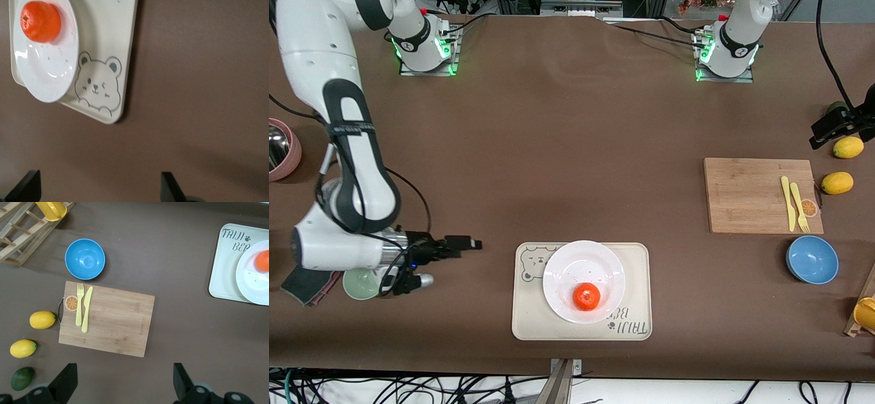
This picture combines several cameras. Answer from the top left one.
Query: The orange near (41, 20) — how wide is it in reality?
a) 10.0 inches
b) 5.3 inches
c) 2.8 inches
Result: c
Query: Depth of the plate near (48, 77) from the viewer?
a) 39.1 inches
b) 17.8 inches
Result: b
